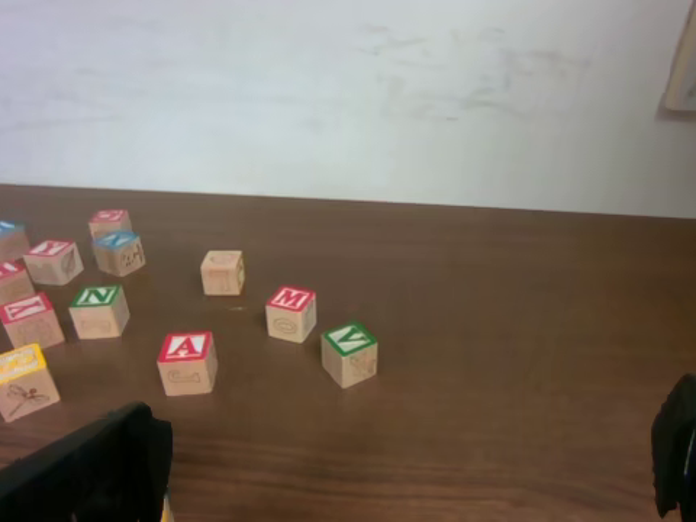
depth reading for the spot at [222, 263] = 16.7 inches
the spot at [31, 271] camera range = 17.4 inches
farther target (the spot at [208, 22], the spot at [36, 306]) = the spot at [208, 22]
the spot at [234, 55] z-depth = 21.6 inches
